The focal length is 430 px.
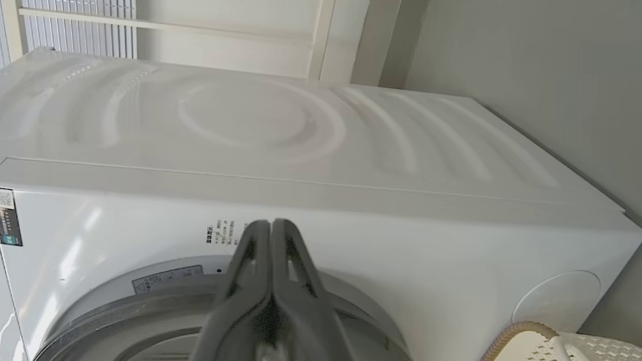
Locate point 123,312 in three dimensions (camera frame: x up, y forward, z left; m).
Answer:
(-0.129, 0.387, 0.192)

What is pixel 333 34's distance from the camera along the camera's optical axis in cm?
134.0

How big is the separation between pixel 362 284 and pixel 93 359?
0.310m

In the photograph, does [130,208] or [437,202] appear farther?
[437,202]

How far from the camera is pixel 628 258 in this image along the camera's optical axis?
52.6cm

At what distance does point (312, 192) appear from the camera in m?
0.442

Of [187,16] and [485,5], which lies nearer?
[485,5]

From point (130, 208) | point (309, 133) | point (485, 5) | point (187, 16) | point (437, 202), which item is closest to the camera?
point (130, 208)

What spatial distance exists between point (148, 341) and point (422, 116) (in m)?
0.554

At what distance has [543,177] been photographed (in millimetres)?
588

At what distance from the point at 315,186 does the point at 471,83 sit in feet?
1.954

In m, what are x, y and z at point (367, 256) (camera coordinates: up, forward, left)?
(-0.081, 0.454, -0.048)

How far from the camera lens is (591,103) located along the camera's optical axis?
633 millimetres

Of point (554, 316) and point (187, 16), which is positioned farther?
point (187, 16)

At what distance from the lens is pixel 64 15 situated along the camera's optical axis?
3.738 feet

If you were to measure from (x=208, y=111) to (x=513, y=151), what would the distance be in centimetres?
44.3

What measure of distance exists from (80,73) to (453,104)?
655 mm

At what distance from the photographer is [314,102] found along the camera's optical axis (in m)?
0.716

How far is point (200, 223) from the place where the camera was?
0.401m

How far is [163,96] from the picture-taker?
609 millimetres

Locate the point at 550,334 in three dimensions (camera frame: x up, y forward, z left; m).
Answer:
(-0.158, 0.458, -0.233)

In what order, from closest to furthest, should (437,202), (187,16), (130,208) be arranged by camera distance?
(130,208)
(437,202)
(187,16)

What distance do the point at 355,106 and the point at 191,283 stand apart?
1.447 feet
